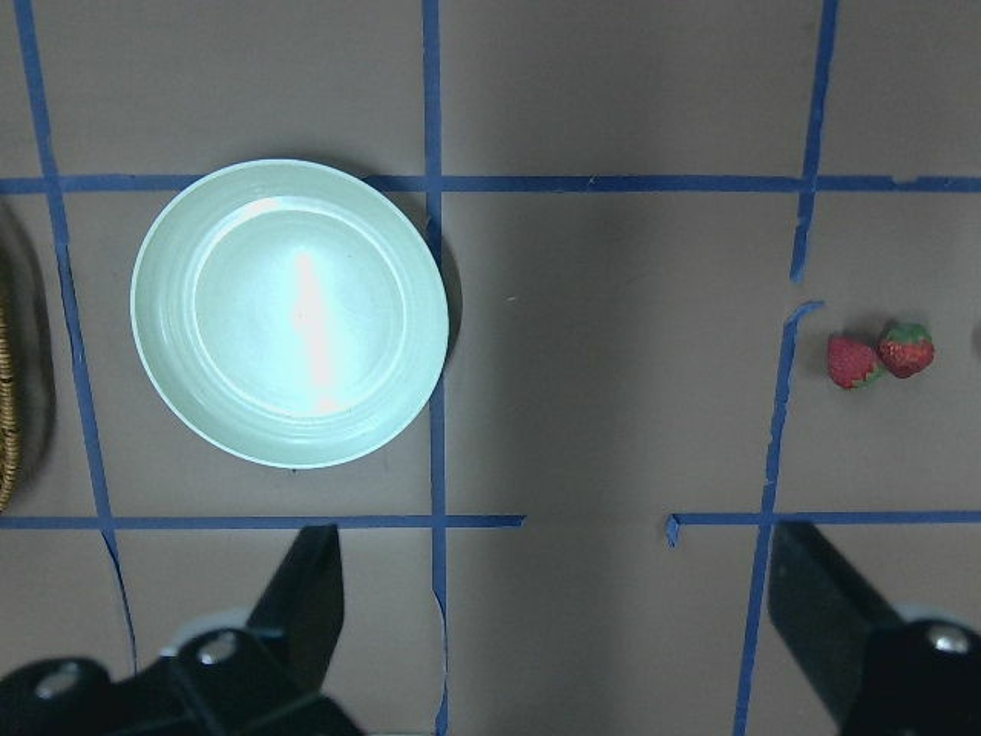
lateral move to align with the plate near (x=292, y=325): left by 157mm
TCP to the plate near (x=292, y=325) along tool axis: 314mm
